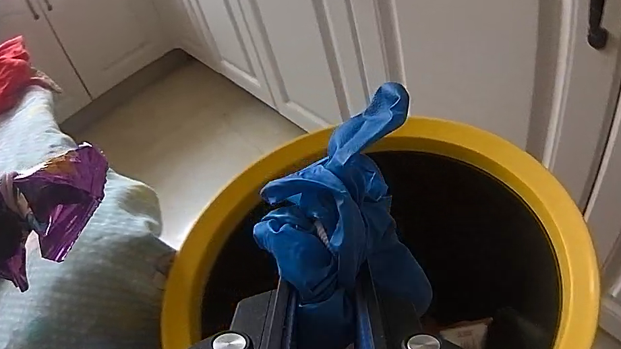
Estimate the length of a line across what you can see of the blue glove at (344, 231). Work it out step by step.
True size ≈ 3.7 cm
Edge pixels: (256, 242), (394, 226)
Size in pixels = √((394 - 256)² + (242 - 226)²) = 139 px
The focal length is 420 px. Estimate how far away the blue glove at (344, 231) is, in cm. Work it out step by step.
Depth = focal length · true size / size in pixels = 420 · 3.7 / 139 = 11.2 cm
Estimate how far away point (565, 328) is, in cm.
18.1
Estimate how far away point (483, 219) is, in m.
0.308
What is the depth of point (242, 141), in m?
1.219
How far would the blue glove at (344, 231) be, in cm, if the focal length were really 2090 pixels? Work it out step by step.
Depth = focal length · true size / size in pixels = 2090 · 3.7 / 139 = 55.6 cm
